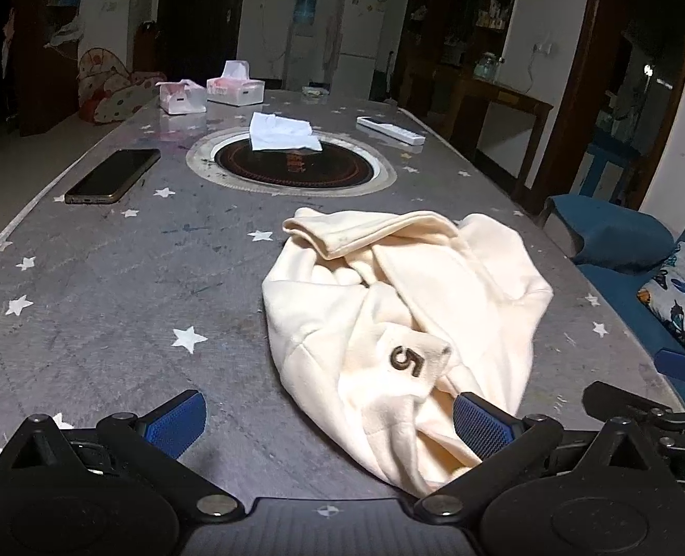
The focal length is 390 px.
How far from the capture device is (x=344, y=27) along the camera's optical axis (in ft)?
12.14

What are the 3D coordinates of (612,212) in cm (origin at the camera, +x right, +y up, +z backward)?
(97.0, 25.0, -112.6)

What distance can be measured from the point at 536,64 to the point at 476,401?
9.412ft

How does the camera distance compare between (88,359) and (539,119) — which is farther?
(539,119)

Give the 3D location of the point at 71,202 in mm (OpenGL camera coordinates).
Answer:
(-308, 92, -357)

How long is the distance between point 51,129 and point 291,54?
2848mm

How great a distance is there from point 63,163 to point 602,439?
2817mm

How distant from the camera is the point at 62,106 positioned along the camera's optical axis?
2746 millimetres

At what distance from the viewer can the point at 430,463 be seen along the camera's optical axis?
0.19 metres

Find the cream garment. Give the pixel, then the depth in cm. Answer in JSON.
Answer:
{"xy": [405, 320], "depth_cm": 24.0}

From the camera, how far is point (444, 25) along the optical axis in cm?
359.8

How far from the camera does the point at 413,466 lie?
0.552 ft

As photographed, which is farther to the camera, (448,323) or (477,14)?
(477,14)

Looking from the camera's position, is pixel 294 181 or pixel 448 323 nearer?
pixel 448 323

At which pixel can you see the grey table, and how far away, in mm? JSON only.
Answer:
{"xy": [119, 298], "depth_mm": 256}

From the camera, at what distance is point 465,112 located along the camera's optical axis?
3007 mm

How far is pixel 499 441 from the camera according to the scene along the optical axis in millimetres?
101

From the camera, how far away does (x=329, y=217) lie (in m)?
0.32

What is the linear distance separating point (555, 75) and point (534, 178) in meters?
0.75
